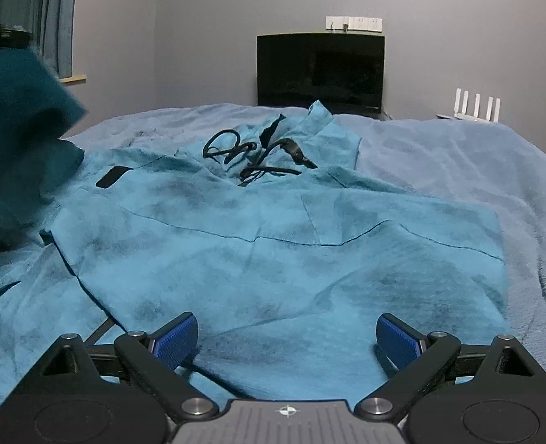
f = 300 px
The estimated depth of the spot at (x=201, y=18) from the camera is 193.2cm.
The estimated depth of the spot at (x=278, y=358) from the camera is 15.0cm.
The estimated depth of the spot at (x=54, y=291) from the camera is 22.9cm.
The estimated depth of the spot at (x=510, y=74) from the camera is 128.5cm.
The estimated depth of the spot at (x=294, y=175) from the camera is 41.5cm.
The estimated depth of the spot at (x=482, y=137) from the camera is 56.1cm.
